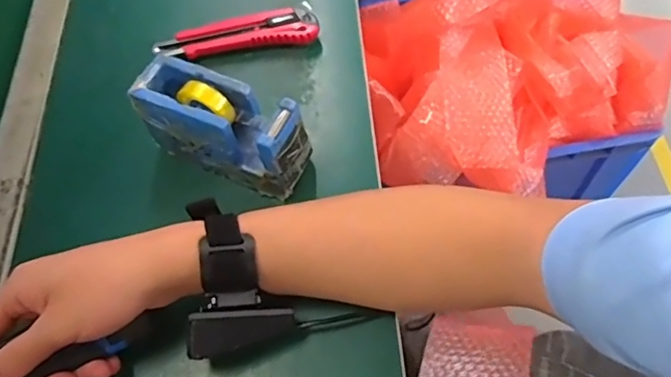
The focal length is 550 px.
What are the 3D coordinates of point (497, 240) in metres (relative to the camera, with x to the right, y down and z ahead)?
(0.105, 0.034, 0.358)

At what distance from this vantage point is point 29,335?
0.346 meters

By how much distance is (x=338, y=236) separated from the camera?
1.173 ft

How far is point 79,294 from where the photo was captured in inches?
13.60

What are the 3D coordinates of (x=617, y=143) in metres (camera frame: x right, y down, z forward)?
(0.451, -0.072, 0.885)

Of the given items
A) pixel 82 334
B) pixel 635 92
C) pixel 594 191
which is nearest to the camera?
pixel 82 334

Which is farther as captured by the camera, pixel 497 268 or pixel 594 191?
pixel 594 191

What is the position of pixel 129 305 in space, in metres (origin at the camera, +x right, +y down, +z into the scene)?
(-0.131, 0.074, 0.350)

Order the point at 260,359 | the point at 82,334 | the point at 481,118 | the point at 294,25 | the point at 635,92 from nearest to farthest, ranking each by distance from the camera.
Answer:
the point at 82,334, the point at 260,359, the point at 294,25, the point at 481,118, the point at 635,92

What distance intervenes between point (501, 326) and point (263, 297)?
282mm

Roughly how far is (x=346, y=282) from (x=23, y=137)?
0.333 meters

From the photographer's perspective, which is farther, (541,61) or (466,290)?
(541,61)

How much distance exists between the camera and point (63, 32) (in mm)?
557

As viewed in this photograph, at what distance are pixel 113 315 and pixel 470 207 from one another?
239mm

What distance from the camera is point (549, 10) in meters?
0.889

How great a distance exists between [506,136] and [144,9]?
1.601ft

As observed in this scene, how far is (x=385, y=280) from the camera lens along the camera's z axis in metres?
0.372

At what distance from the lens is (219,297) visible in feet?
1.221

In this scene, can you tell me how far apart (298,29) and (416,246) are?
10.33 inches

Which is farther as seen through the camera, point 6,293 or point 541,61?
point 541,61

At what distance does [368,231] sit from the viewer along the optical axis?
0.359m

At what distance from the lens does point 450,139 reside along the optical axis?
0.764 meters

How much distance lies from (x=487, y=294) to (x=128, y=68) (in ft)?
1.325
